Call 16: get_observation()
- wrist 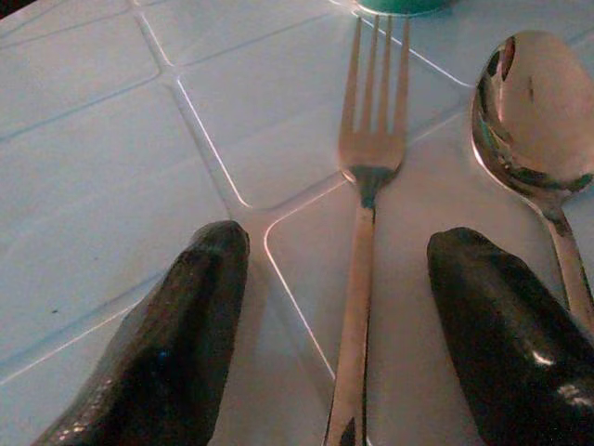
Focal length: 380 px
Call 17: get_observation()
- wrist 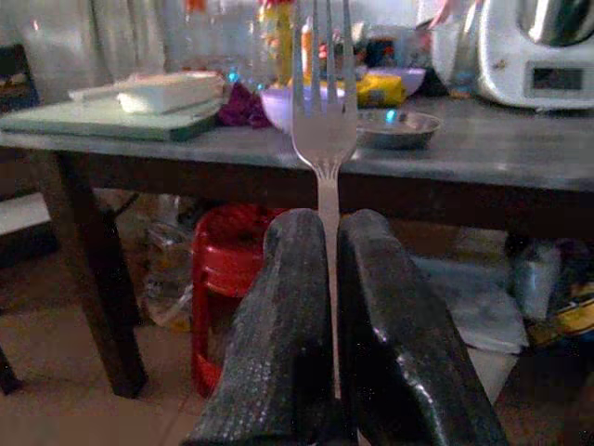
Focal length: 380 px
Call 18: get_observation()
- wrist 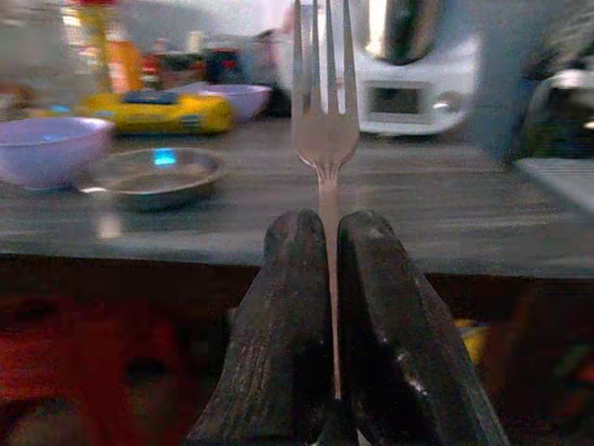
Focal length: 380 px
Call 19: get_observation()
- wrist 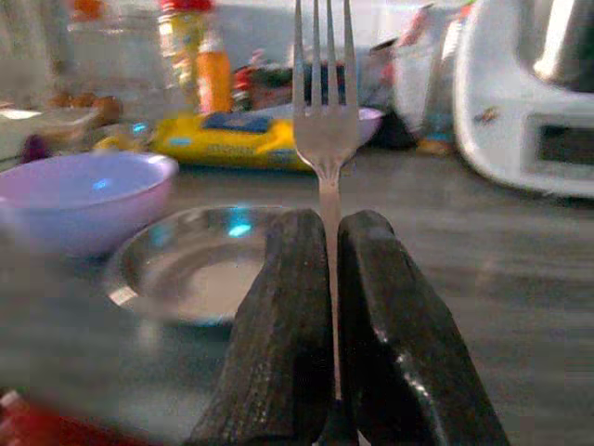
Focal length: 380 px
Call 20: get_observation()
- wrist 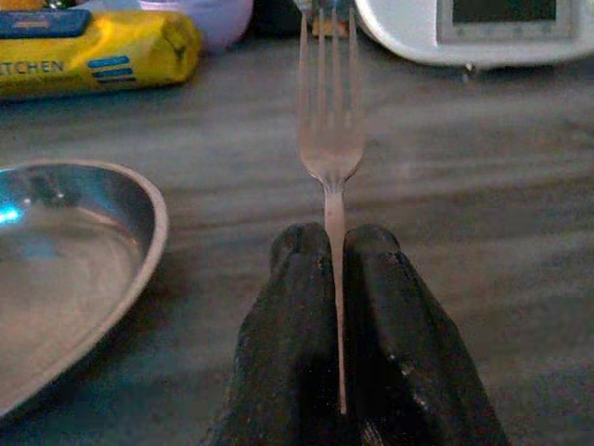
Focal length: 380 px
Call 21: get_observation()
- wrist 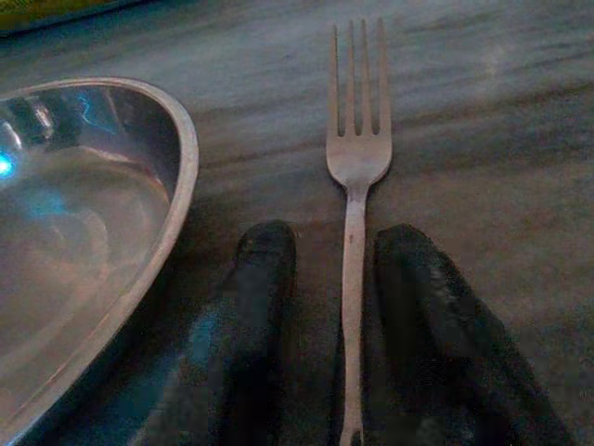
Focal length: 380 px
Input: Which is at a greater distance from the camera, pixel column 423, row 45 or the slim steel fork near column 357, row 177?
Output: Pixel column 423, row 45
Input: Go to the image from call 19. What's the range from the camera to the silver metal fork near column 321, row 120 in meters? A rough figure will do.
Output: 0.12 m
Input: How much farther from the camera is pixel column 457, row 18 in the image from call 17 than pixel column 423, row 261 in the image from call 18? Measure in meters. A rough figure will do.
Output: 0.63 m
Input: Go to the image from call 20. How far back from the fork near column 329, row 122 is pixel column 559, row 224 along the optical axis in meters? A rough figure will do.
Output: 0.05 m
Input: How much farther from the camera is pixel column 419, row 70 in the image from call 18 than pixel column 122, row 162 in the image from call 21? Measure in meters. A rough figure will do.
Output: 0.52 m
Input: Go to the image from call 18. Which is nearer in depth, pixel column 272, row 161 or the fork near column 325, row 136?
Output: The fork near column 325, row 136
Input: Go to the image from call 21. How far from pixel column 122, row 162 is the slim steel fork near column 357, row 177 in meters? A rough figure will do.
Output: 0.09 m
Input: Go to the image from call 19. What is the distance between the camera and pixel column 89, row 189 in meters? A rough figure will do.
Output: 0.35 m
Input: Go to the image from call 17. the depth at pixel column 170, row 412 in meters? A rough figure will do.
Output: 0.94 m
